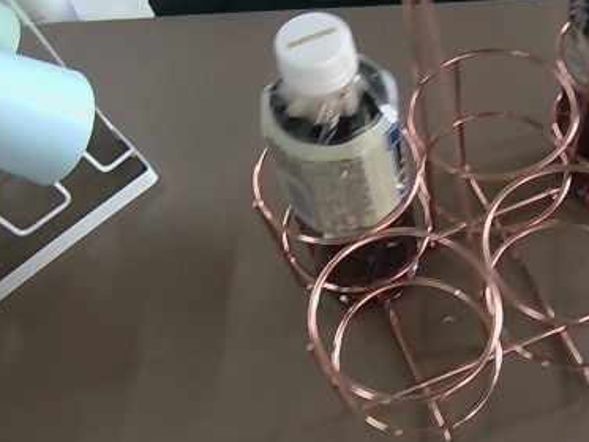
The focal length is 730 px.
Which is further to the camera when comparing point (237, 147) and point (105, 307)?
point (237, 147)

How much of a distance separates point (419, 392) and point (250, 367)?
112 mm

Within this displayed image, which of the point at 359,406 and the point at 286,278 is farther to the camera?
the point at 286,278

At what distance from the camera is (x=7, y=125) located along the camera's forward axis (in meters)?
0.45

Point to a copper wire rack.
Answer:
[403,333]

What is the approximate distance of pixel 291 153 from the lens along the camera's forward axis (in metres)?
0.36

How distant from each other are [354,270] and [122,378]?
6.97 inches

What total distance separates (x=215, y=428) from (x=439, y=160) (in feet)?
0.79

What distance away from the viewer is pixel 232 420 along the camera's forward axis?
462mm

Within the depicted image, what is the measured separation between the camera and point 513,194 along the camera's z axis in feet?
1.64

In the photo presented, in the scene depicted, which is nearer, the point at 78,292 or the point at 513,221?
the point at 513,221

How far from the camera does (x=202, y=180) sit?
0.58 meters

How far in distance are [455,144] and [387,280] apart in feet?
0.45

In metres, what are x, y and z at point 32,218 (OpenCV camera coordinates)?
(-0.203, -0.002, 0.594)

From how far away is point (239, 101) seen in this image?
619mm

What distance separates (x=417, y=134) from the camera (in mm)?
554

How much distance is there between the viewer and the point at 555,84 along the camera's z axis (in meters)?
0.55

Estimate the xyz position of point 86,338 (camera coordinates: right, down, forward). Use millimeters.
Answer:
(-144, 82, 525)
